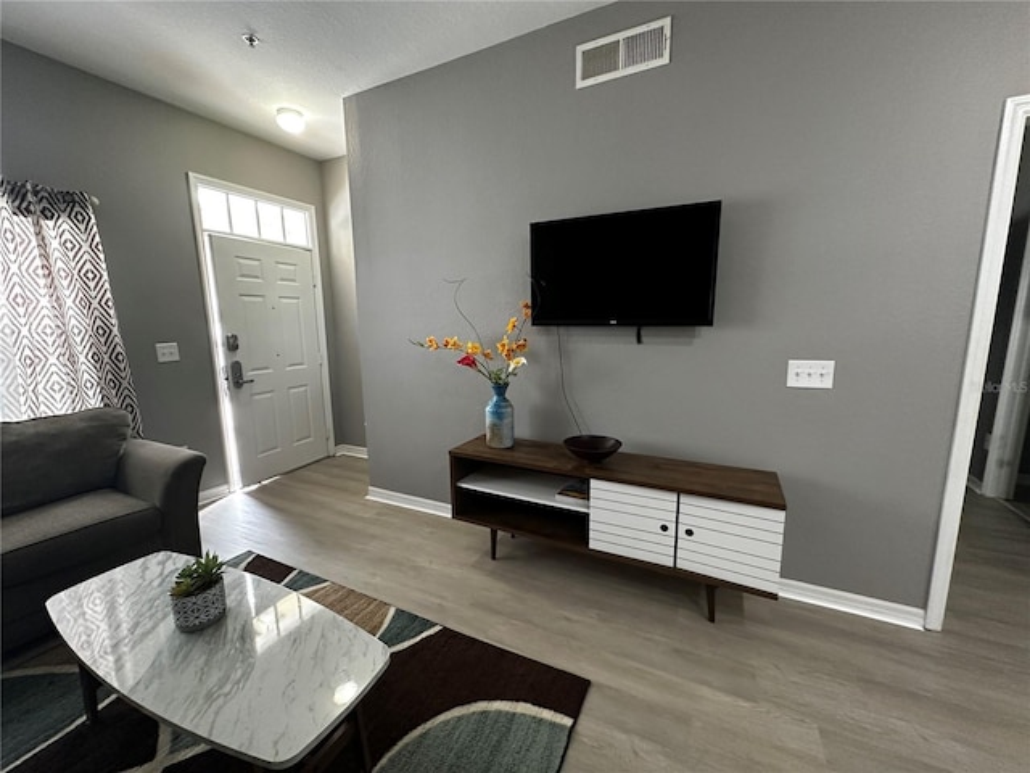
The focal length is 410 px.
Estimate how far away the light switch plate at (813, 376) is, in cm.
183.7
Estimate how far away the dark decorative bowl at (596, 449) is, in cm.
206.4
